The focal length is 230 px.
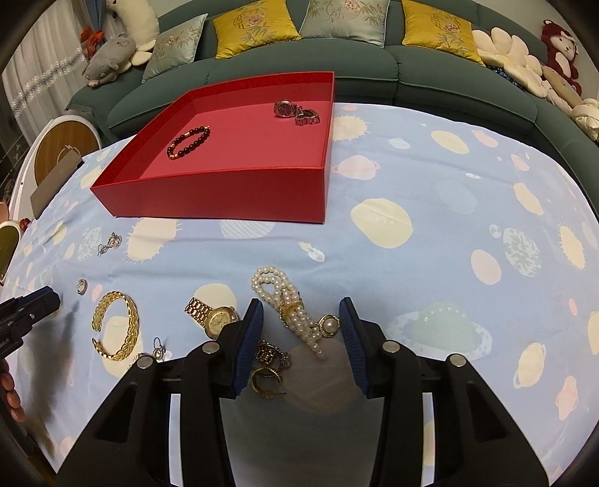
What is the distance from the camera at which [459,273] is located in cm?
12.9

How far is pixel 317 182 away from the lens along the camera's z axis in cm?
13.2

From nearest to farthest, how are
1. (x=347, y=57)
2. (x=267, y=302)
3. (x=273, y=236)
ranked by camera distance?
1. (x=267, y=302)
2. (x=273, y=236)
3. (x=347, y=57)

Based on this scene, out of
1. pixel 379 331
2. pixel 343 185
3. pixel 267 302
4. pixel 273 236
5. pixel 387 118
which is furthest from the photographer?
pixel 387 118

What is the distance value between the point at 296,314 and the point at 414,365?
73mm

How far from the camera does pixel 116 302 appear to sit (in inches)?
5.68

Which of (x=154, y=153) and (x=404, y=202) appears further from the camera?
(x=154, y=153)

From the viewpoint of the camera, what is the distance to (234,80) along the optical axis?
10.80 inches

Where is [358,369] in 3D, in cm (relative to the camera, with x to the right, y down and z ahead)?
(2.2, 4.7, 7.5)

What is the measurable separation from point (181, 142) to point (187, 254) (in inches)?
8.04

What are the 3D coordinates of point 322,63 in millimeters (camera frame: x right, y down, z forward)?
(77, -603, 597)

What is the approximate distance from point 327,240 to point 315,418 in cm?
11.2

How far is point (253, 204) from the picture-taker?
156 millimetres

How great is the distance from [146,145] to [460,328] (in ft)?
1.22

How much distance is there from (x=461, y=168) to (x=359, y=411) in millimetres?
234

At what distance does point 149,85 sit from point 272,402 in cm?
132.2

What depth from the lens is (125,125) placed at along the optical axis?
801 mm

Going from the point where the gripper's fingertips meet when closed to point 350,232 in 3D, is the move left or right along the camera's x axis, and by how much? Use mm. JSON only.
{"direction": "right", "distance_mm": 34}

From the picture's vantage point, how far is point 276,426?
0.09m

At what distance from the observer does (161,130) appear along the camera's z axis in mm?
255

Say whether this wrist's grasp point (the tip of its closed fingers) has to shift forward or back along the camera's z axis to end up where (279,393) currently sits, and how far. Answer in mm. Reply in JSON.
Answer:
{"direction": "back", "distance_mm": 25}

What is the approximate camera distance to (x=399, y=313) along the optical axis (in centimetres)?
12.2

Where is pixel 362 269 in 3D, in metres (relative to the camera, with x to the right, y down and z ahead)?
(0.039, 0.017, 0.141)

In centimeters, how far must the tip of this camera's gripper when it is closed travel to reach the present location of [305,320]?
1.0

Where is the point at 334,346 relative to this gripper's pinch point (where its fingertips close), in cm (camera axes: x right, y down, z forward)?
(1.8, 2.0, -1.3)

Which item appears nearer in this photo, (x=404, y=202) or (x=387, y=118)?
(x=404, y=202)

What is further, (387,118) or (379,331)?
(387,118)
